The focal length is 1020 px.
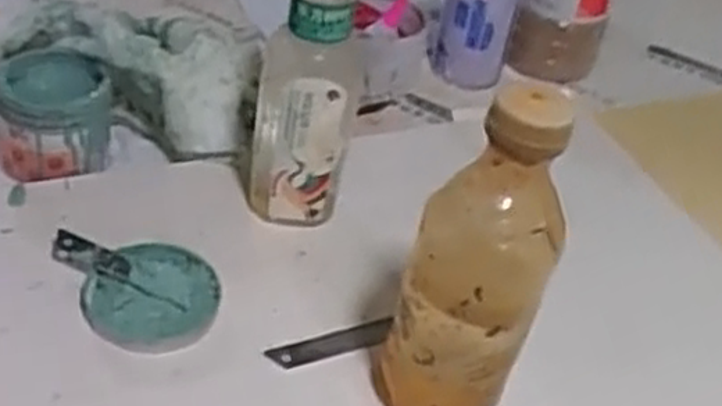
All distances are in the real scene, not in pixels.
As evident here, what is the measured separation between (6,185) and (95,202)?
71 mm

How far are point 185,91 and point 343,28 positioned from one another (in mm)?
161

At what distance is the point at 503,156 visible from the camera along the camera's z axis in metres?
0.495

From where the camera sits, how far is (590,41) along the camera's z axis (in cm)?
93.8

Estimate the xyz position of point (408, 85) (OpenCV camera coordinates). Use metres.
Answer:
(0.042, -0.104, 0.905)

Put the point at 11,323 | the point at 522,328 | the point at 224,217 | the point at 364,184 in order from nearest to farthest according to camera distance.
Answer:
the point at 522,328, the point at 11,323, the point at 224,217, the point at 364,184

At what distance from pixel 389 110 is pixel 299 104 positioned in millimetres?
248

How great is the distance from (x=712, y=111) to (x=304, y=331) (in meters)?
0.463

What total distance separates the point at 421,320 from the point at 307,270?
148 millimetres

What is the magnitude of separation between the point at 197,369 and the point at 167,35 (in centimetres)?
27.6

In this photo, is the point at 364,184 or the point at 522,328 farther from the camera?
the point at 364,184

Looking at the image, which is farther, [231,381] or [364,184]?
[364,184]

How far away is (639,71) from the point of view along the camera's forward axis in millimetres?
976

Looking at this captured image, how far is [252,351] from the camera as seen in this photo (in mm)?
614

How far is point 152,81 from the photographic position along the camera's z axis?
28.48 inches

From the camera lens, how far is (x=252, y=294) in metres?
0.650

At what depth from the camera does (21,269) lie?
2.133 feet

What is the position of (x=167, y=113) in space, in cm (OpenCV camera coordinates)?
(-14.3, -6.6, 74.0)

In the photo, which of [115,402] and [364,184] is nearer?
[115,402]

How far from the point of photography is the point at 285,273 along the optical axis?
672 mm

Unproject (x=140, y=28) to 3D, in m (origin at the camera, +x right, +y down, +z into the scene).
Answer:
(-0.170, -0.135, 0.775)

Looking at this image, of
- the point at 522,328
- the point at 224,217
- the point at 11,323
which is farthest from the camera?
the point at 224,217

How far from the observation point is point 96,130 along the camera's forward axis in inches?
28.09
